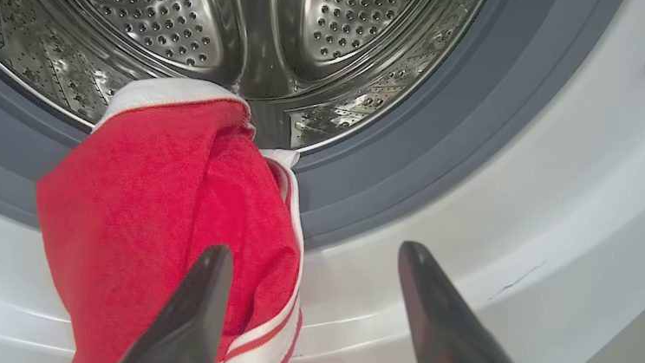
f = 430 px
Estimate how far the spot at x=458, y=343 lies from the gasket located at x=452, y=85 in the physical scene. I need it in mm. approx. 163 millimetres
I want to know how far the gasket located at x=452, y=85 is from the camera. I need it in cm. approx. 21.1 centimetres
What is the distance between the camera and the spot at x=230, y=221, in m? approx. 0.198 metres
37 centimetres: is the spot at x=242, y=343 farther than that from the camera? no
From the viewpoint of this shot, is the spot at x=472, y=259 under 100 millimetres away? no
